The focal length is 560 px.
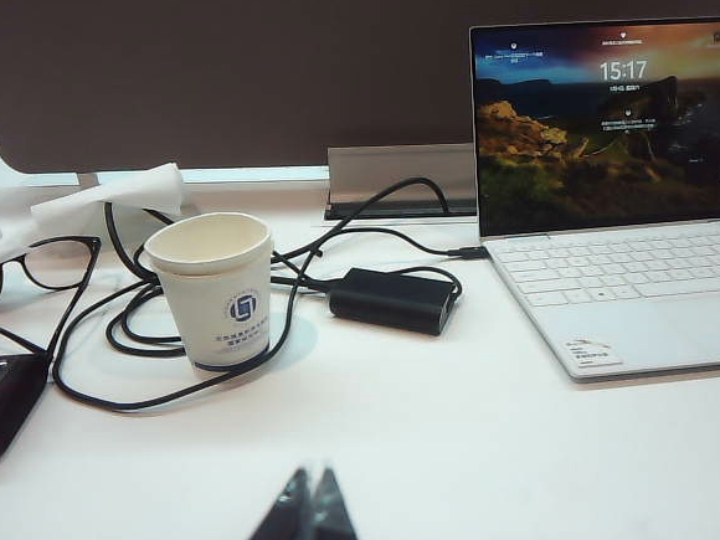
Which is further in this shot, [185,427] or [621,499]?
[185,427]

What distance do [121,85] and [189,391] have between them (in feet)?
1.54

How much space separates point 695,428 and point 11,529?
1.207 ft

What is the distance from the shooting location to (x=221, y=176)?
762 mm

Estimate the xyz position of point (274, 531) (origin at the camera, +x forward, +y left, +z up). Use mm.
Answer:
(80, 12, -37)

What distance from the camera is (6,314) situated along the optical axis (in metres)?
0.46

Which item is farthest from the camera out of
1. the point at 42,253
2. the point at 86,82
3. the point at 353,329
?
the point at 86,82

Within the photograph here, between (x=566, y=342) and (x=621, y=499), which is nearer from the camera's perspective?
(x=621, y=499)

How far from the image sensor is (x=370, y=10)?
631 mm

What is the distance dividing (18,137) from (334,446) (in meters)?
0.62

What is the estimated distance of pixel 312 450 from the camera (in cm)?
32.1

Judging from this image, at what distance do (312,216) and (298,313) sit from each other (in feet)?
0.67

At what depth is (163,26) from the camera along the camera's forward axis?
0.64 metres

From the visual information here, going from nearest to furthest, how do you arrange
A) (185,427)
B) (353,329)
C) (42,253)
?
(185,427), (353,329), (42,253)

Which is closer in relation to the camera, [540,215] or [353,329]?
[353,329]

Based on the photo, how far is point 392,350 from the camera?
15.77 inches

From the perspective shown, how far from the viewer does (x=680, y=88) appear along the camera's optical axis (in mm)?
539

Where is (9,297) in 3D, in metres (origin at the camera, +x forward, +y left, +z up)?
(0.490, 0.299, -0.023)

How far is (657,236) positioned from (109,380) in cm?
48.2

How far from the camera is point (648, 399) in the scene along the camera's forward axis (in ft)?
1.13

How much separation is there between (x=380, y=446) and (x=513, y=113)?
352mm

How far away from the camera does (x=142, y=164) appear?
723 millimetres

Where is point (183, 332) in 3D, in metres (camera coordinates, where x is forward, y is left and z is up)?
(0.364, 0.113, -0.040)
